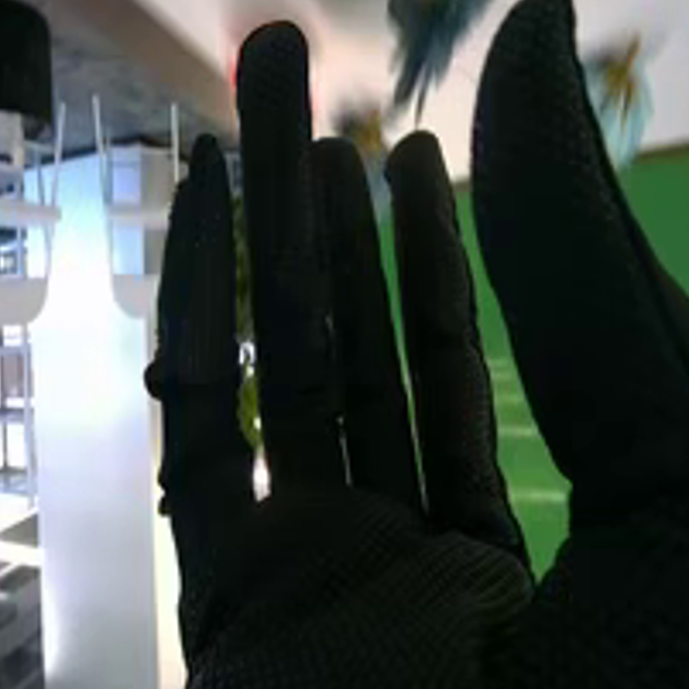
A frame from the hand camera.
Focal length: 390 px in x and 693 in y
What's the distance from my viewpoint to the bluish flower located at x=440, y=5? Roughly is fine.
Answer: 12 centimeters
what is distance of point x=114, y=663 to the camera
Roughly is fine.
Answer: 276 centimeters
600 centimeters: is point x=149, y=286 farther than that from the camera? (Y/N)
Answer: N
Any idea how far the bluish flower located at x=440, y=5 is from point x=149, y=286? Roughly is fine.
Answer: 281 centimeters
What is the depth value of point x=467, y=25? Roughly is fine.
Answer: 13 centimeters
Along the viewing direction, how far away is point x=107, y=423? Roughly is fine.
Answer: 271 centimeters
